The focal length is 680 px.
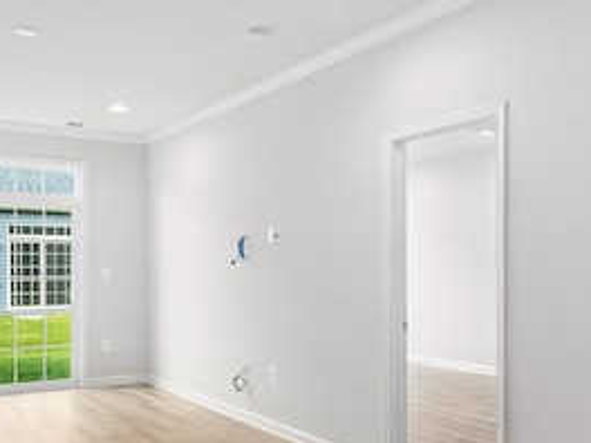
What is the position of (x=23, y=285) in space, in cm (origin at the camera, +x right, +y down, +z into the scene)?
(-279, 70, 741)

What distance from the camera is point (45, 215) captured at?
7.59 meters

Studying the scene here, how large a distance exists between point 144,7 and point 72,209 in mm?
4046

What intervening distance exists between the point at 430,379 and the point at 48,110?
15.9 feet

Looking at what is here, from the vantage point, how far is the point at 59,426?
5641mm

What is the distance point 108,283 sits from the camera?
7695mm

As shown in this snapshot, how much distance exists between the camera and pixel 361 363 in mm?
4242

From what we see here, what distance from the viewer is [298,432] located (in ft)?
15.9

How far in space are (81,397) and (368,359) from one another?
3872 millimetres

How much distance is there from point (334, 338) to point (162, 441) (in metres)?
1.58

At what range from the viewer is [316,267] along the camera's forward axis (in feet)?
15.6

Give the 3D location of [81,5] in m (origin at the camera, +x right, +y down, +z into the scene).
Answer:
(-1.15, -1.16, 4.08)

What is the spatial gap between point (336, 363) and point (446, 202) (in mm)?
5069

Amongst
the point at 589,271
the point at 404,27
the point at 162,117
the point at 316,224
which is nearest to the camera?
the point at 589,271

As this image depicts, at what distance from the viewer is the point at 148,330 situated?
25.7ft

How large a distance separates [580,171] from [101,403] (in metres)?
5.16

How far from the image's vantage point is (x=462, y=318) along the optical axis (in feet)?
28.3

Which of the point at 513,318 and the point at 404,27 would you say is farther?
the point at 404,27

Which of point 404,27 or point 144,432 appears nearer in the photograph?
point 404,27

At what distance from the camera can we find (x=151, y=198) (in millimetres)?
7844

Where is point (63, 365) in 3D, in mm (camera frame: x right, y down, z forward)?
(-2484, 1598, 7584)

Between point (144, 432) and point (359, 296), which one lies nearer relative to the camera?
point (359, 296)

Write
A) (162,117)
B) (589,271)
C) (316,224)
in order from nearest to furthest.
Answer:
(589,271)
(316,224)
(162,117)
